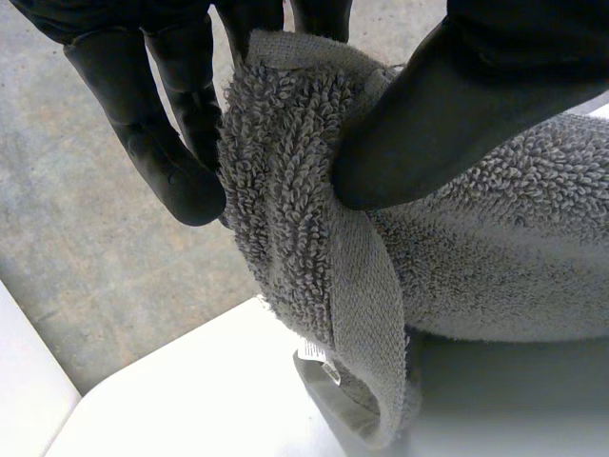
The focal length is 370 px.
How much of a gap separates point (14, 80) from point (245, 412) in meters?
0.578

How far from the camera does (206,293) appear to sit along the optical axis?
2.128ft

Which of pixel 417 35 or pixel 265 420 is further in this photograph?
pixel 417 35

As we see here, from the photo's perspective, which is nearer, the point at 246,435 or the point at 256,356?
the point at 246,435

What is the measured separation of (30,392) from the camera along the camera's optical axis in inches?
19.75

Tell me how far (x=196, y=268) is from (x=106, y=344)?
0.194m

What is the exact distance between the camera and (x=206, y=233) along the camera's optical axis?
2.093 feet

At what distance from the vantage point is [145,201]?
1.999ft

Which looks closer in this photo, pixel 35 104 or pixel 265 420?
pixel 265 420

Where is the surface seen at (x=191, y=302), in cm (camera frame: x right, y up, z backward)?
(-19.6, -12.2, -64.4)

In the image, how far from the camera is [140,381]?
20.89 inches

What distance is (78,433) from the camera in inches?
18.43

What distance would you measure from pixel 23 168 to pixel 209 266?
0.317m

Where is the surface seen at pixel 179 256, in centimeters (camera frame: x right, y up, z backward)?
(-21.3, -4.2, -63.2)

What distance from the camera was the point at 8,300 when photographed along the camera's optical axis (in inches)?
21.68

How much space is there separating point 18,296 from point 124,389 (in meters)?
0.232

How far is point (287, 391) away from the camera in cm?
33.5
